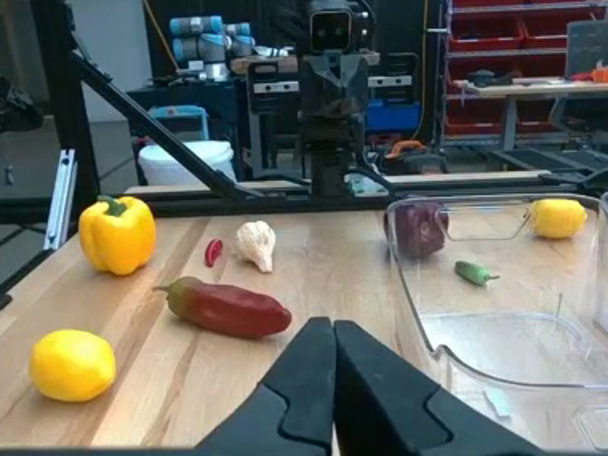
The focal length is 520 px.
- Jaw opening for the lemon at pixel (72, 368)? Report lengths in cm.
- 5.6 cm wide.
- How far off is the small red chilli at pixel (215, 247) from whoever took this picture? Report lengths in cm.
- Around 62.5 cm.
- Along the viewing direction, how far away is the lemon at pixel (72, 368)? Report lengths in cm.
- Depth: 35.6 cm.
